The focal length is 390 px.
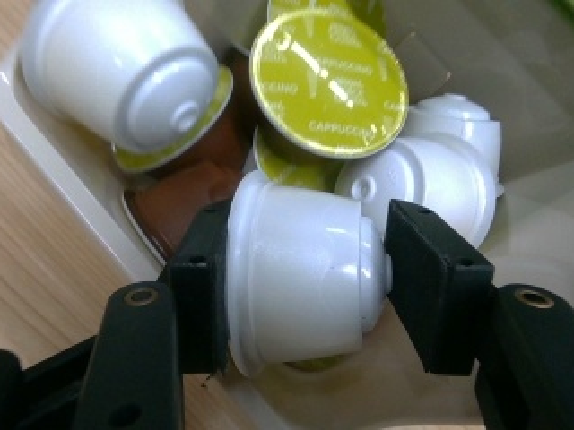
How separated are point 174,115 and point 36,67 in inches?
1.39

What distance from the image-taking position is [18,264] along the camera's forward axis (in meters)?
0.130

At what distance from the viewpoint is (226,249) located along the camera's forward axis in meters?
0.081

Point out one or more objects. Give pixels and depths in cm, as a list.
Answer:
- white capsule (298, 276): 7.9 cm

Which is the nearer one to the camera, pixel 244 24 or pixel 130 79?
pixel 130 79

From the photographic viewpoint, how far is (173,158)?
0.120 metres

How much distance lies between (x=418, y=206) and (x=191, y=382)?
10.2 centimetres

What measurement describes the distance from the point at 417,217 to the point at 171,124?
0.222ft

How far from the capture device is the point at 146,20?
0.096 meters

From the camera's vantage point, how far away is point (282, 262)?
80mm

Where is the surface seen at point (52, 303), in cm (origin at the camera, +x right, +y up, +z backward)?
(-8.0, -3.0, -13.0)

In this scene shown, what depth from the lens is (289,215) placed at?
85 millimetres

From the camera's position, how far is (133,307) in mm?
63

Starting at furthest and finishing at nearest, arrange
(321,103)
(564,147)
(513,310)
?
(564,147)
(321,103)
(513,310)

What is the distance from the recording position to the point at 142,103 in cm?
9.7

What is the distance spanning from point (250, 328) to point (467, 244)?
46 millimetres

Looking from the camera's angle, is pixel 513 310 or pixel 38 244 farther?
pixel 38 244

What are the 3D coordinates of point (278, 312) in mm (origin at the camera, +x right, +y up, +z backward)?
(-2, -20, -79)
